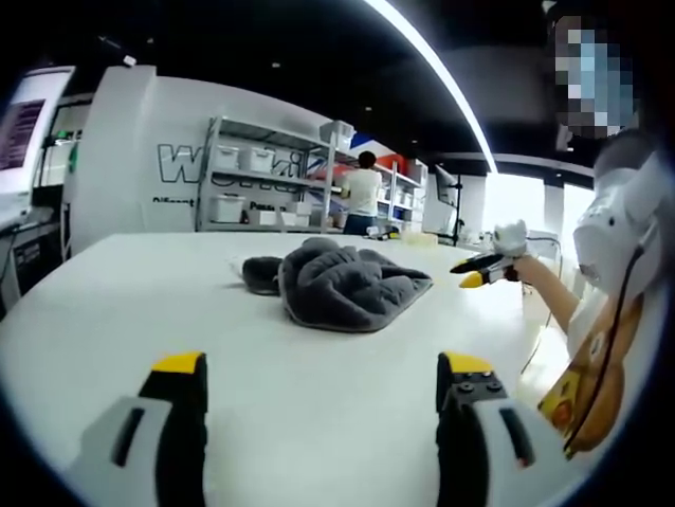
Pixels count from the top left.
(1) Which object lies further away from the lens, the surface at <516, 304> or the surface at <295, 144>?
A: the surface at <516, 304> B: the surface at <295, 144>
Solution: B
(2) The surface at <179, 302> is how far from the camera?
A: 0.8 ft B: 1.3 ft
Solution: A
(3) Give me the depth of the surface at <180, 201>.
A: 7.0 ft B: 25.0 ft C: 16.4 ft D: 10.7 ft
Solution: A
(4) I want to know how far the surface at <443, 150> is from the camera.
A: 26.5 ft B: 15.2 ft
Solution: B
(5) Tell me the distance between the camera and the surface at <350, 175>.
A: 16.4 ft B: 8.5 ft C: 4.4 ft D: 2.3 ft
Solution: B
